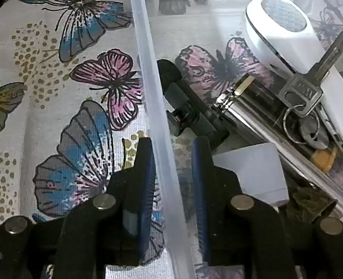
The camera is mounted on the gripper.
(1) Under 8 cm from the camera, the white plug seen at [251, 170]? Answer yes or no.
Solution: no
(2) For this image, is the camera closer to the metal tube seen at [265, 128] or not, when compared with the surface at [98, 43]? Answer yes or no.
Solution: yes
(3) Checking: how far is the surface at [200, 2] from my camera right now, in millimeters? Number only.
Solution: 210
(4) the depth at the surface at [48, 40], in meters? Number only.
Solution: 0.185
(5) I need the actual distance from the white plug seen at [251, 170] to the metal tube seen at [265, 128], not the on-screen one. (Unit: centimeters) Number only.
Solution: 3.6
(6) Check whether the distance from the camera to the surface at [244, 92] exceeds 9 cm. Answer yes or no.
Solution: yes
